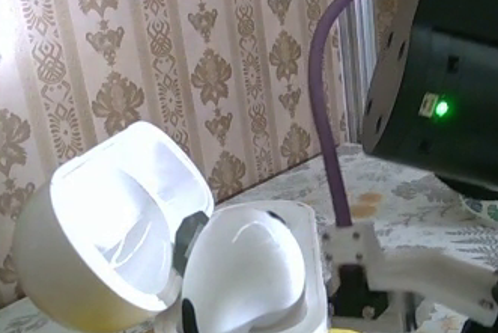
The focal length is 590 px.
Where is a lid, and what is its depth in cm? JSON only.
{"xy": [94, 243], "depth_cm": 7.2}
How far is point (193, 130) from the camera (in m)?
0.743
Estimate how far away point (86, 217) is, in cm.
7.3
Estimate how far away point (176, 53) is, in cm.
71.0
